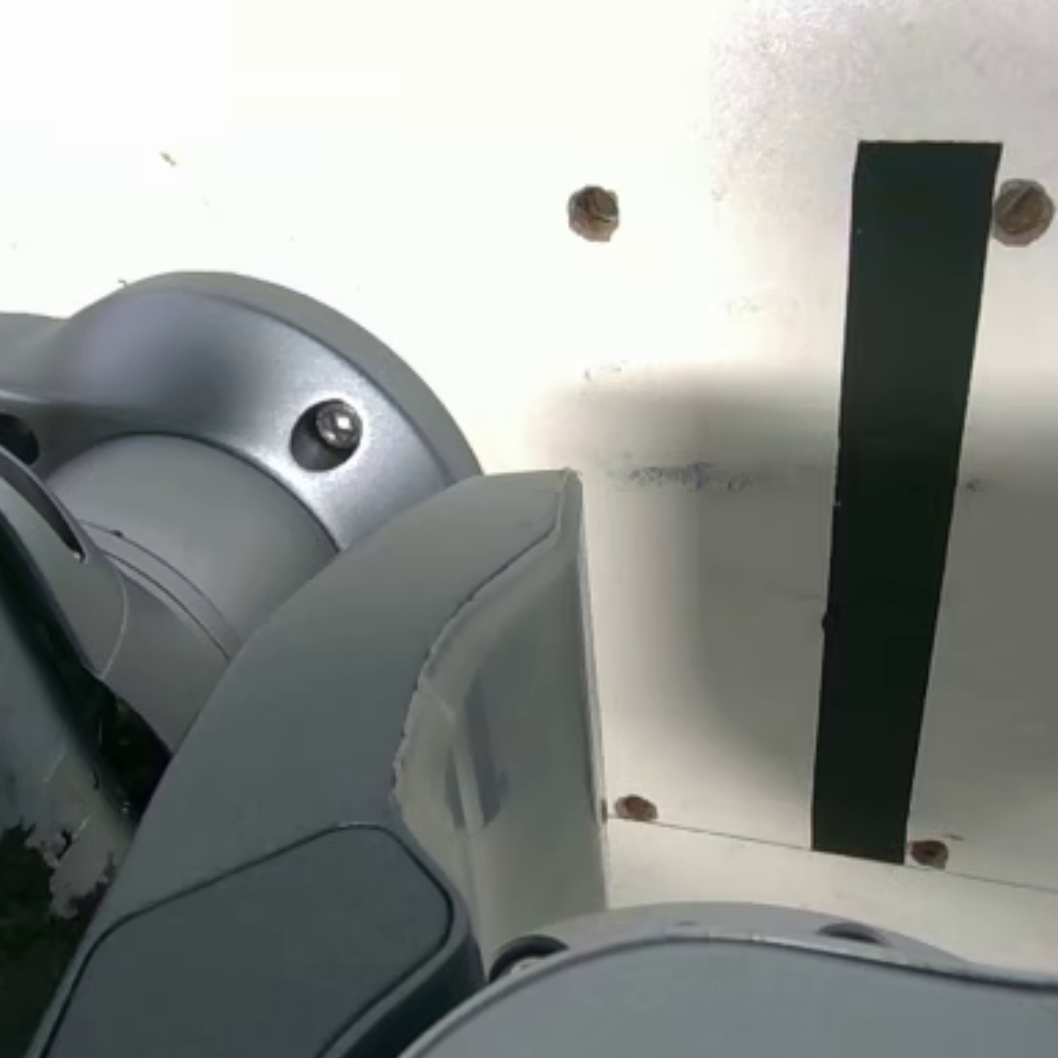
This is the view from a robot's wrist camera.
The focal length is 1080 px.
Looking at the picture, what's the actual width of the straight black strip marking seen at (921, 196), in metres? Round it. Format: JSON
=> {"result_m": 0.02}
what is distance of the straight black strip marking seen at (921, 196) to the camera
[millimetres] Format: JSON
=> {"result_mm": 158}
